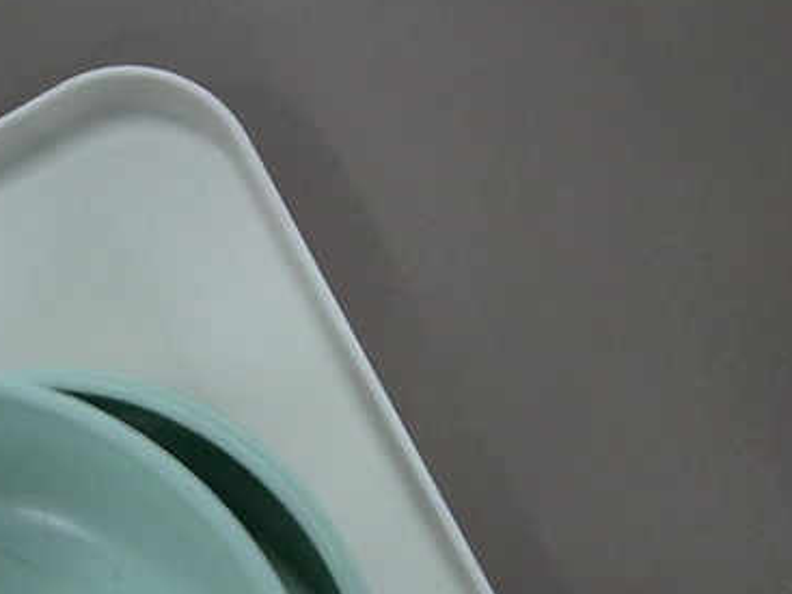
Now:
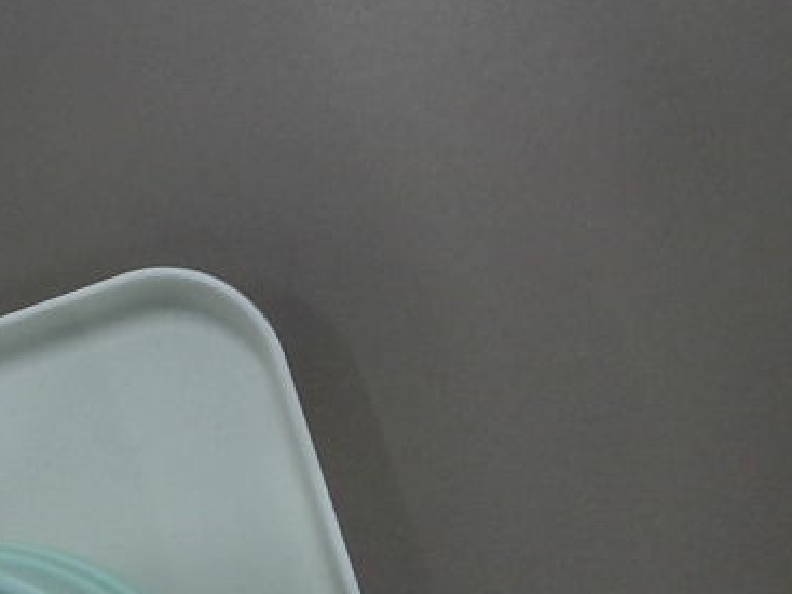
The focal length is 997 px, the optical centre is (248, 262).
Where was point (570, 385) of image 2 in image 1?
[551, 120]
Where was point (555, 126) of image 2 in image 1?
out of view
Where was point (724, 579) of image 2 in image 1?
[737, 288]
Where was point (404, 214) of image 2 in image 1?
out of view
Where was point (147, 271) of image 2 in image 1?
[95, 72]
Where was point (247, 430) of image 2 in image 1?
[223, 229]
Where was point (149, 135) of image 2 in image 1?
out of view
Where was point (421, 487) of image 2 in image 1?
[414, 253]
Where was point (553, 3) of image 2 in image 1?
out of view
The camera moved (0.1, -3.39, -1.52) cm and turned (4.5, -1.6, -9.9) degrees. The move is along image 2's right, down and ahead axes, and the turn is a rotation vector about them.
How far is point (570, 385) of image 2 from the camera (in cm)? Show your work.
Same point in image 1: (551, 120)
Lens distortion: small
Corrected for the turn = (551, 120) rotated by (-4.5, 1.6, 9.9) degrees = (593, 254)
Disparity in y = 254 - 385 = -131 px
Pixels from centre = 254 - 262 = -8 px
Depth = (focal length * move down - pixels from centre * move ahead) / disparity = (997 * (-3.39) - (-8) * (-1.52)) / (-131) = (-3379.83 - 12.16) / (-131) = -3391.99 / (-131) = 25.9 cm
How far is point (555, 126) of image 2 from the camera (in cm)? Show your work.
Same point in image 1: out of view, so can't triangulate
Estimated depth: about 27.1 cm
